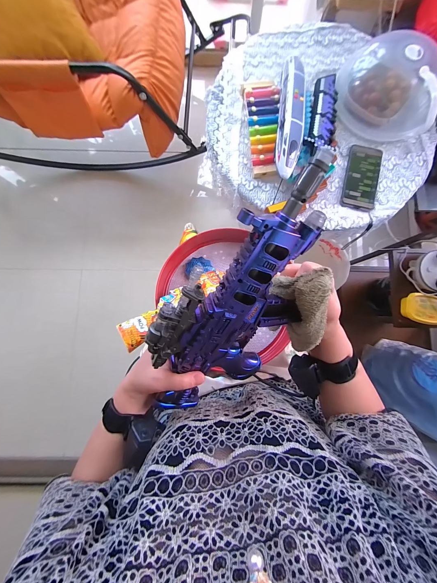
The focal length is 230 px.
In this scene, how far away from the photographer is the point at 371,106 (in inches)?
19.28

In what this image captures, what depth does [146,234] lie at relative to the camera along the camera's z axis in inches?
41.03

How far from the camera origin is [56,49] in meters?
0.609

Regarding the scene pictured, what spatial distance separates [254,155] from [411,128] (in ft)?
1.174

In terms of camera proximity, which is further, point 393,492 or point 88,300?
point 88,300

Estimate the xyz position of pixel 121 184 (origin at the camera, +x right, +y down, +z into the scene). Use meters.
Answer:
(-0.393, -0.435, 0.896)

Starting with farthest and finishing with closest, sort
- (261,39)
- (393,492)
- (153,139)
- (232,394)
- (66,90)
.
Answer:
1. (153,139)
2. (66,90)
3. (261,39)
4. (232,394)
5. (393,492)

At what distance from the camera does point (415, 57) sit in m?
0.415

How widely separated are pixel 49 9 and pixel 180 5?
1.341 feet

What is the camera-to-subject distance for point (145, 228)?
3.370 feet

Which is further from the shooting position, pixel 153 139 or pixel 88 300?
pixel 88 300

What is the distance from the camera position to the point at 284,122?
1.435ft

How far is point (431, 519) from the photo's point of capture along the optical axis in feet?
0.597

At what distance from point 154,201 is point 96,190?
0.742 ft

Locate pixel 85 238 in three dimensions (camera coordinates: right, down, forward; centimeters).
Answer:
(-58.3, -23.8, 98.5)

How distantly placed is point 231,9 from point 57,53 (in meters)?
0.855

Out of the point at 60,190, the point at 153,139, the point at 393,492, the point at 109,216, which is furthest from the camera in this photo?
the point at 60,190

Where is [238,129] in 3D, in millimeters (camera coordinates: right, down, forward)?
(46, -379, 506)

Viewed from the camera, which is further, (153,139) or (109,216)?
(109,216)

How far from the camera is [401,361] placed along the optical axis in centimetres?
75.2

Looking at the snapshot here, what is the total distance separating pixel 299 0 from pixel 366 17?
0.629m

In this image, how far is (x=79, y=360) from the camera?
99.4 centimetres

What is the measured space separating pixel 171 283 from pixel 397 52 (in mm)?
678
